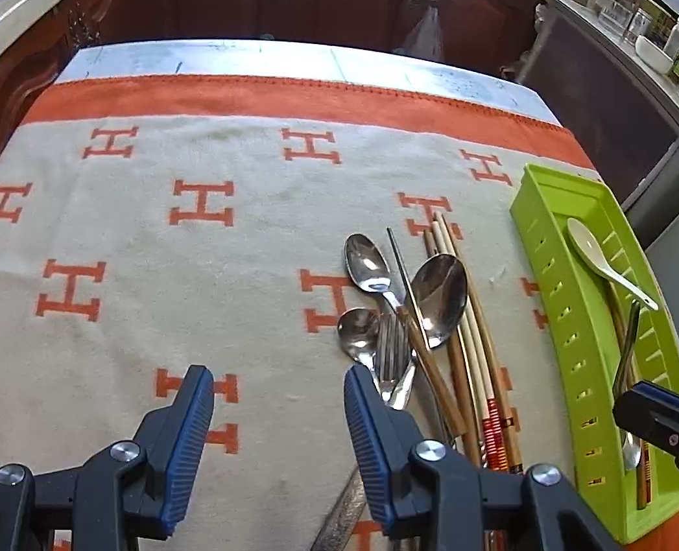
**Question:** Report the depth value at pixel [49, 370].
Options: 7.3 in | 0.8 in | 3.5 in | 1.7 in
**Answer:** 7.3 in

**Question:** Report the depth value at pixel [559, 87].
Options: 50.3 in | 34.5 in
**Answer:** 34.5 in

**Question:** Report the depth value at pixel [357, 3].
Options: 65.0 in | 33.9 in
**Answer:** 33.9 in

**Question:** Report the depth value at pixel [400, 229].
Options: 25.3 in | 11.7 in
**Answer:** 11.7 in

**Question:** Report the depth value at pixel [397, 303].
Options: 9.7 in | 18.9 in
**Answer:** 9.7 in

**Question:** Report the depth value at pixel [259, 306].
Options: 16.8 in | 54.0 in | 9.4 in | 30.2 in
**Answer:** 9.4 in

